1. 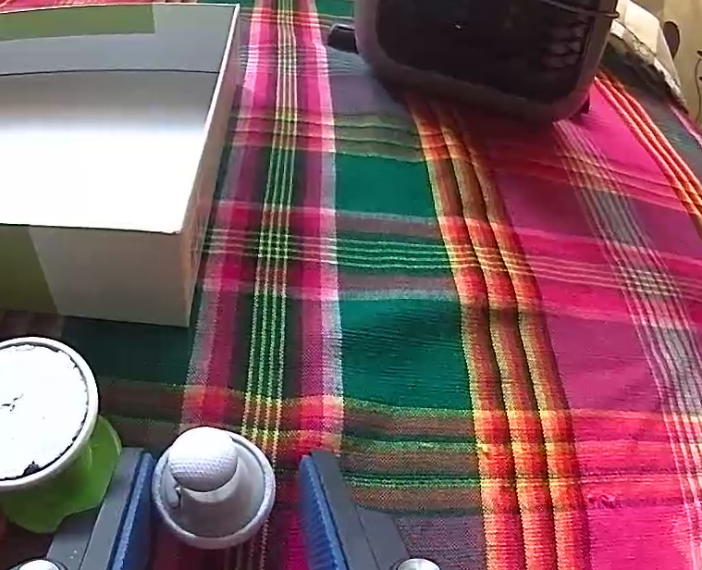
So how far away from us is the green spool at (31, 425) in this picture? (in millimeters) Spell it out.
ninety millimetres
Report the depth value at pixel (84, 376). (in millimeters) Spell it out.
ninety-nine millimetres
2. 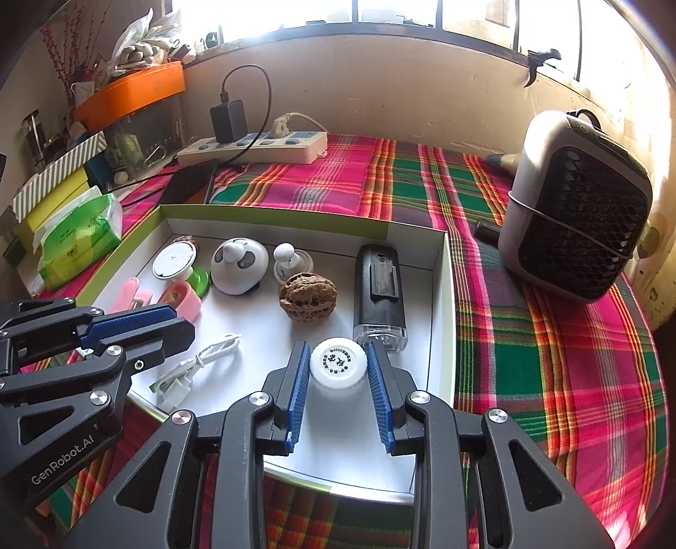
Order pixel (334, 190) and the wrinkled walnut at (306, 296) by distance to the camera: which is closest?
the wrinkled walnut at (306, 296)
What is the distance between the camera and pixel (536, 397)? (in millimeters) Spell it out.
one hundred nine millimetres
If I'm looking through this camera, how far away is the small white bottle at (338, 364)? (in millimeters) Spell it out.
one hundred eight millimetres
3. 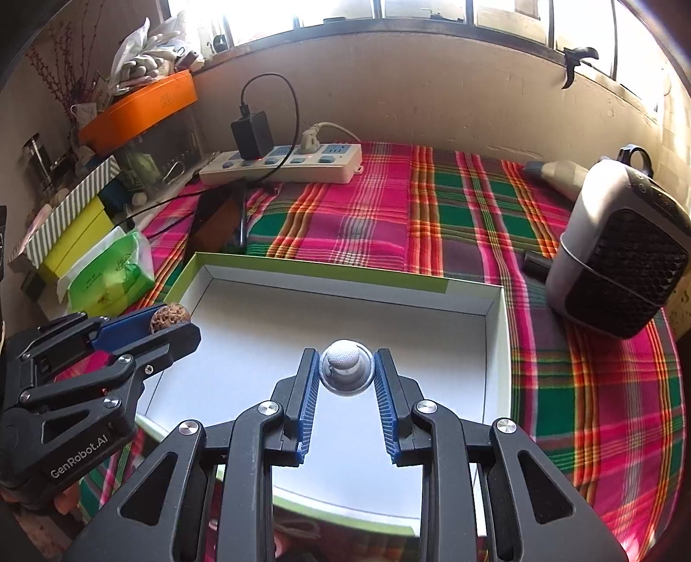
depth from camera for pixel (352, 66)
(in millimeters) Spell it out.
three hundred thirteen millimetres
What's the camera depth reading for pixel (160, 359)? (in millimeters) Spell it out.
one hundred one millimetres
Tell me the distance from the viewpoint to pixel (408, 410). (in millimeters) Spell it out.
seventy-seven millimetres
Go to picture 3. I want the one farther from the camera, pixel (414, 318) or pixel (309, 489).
pixel (414, 318)
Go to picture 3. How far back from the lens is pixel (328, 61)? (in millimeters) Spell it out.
three hundred twelve millimetres
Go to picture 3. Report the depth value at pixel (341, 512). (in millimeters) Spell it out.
one hundred seven millimetres
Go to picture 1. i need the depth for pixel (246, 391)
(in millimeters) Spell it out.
one hundred thirty-eight millimetres
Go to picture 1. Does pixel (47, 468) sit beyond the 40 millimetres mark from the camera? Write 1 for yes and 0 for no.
1
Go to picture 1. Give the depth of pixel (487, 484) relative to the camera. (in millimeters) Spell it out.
one hundred thirty-four millimetres
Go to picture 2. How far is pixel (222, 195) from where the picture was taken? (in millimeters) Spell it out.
two hundred sixty-five millimetres
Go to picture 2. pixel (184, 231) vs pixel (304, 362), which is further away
pixel (184, 231)
